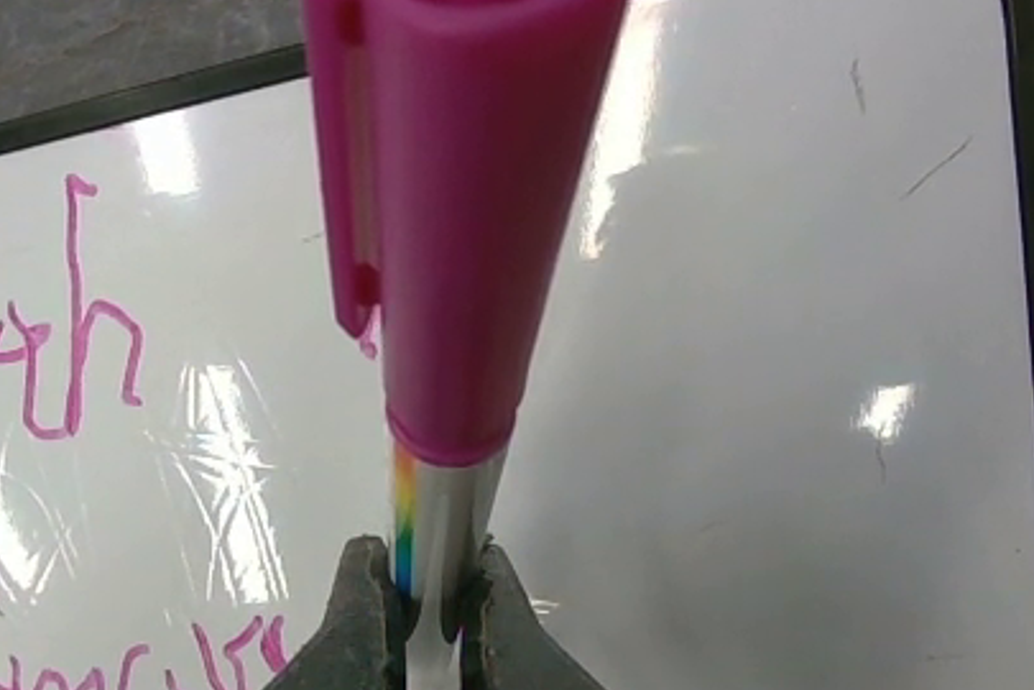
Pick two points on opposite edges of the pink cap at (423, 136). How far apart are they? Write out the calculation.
True span ~ 1.5 cm
Edges: (314, 107), (575, 178)
Apparent span = sqrt((575 - 314)**2 + (178 - 107)**2) = 270 px
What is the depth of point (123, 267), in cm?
18.8
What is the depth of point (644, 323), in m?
0.168
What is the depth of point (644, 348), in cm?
16.9
